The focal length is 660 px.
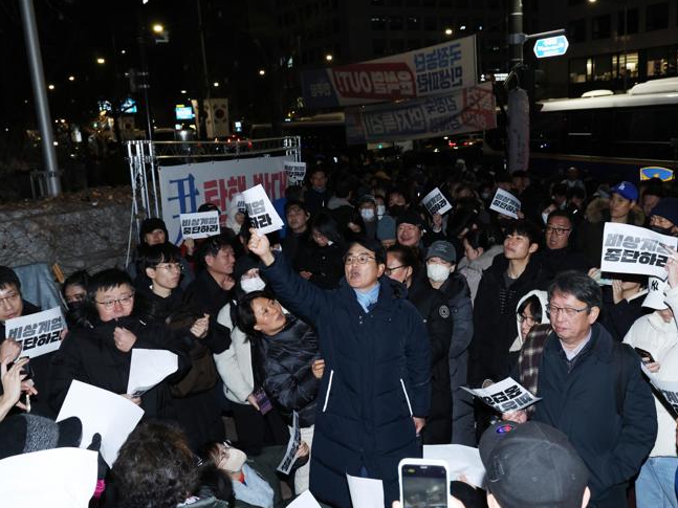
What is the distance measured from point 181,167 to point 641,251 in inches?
238

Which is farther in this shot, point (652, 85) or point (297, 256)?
point (652, 85)

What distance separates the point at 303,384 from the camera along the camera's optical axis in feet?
14.8

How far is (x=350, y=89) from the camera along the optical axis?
17511mm

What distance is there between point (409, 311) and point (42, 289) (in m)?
5.01

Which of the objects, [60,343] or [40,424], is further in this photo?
[60,343]

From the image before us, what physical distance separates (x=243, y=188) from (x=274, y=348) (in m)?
5.49

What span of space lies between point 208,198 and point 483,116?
7.76 meters

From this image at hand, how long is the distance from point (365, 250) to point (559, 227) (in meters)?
2.97

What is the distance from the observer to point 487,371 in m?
5.56

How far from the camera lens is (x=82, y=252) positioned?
8.27 meters

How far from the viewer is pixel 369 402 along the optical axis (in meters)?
3.97

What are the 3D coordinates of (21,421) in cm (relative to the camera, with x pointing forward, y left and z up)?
(282, 131, -70)

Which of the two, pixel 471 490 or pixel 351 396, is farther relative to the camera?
pixel 351 396

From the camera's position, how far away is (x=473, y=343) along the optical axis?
5675mm

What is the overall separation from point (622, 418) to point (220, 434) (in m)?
2.96

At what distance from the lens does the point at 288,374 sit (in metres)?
4.55

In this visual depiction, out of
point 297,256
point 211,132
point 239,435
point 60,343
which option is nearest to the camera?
point 60,343

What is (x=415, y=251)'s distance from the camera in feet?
18.0

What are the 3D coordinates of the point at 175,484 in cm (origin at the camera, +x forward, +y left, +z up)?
(257, 62, -89)

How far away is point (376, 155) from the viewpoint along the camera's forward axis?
35169 millimetres

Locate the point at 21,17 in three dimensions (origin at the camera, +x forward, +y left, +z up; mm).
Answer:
(9004, 4069, 3041)

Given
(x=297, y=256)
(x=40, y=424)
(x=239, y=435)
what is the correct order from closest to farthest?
(x=40, y=424)
(x=239, y=435)
(x=297, y=256)
